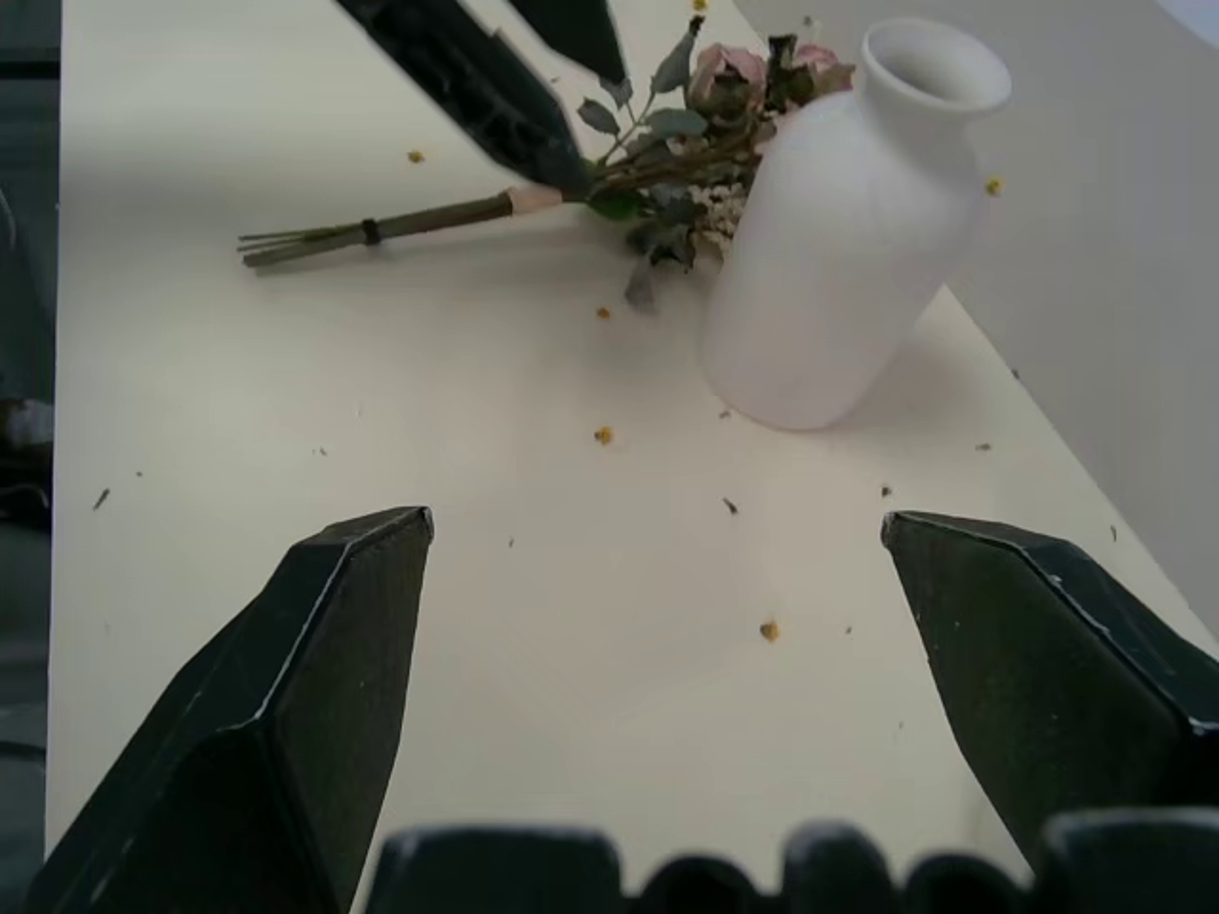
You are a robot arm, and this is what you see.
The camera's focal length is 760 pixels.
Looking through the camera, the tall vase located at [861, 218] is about 0.244 m away.
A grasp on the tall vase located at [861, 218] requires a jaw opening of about 0.075 m.
